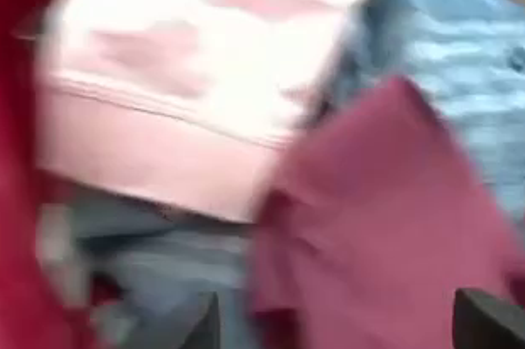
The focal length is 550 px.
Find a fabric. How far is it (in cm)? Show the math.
Position in the image: (187, 60)
Edge pixels: (49, 17), (322, 85)
Span in pixels = √((322 − 49)² + (85 − 17)²) = 281 px
Real span ≈ 11.7 cm
Depth = focal length × real span ÷ span in pixels = 550 × 11.7 ÷ 281 = 22.9 cm
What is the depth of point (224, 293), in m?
0.262
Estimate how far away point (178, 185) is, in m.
0.250
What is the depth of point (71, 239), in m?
0.275
